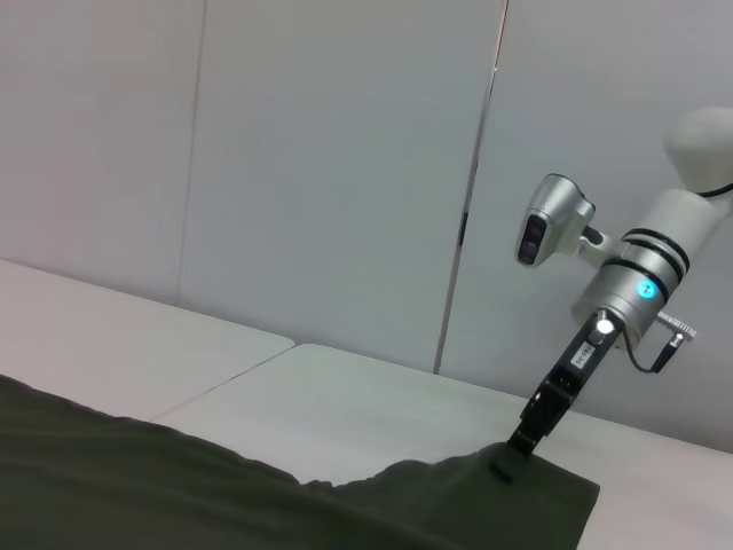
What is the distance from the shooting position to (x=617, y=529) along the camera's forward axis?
538mm

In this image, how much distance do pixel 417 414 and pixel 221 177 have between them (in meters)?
0.403

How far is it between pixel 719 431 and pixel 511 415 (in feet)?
0.729

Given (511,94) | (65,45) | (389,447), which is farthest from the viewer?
(65,45)

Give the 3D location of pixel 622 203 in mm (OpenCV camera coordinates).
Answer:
(278, -79, 742)

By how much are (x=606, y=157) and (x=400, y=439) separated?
1.208ft

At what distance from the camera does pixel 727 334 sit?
2.397ft

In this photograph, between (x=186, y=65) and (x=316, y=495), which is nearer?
(x=316, y=495)

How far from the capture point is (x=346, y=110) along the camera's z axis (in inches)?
32.44

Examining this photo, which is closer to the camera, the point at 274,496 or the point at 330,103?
the point at 274,496

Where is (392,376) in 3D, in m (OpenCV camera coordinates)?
(0.038, 0.113, 0.799)

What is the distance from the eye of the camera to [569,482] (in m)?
0.586

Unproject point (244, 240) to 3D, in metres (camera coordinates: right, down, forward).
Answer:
(-0.147, -0.049, 0.897)

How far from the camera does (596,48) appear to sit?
0.727 metres

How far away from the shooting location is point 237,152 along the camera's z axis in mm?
880

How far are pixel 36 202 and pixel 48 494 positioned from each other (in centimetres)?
63.4

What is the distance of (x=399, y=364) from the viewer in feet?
2.787

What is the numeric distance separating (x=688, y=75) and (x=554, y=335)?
30.0 centimetres

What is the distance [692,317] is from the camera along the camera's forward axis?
2.422ft

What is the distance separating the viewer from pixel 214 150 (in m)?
0.890

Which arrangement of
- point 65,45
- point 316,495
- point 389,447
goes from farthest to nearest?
point 65,45 > point 389,447 > point 316,495

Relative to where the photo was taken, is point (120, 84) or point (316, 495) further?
point (120, 84)

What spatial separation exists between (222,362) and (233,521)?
315 mm
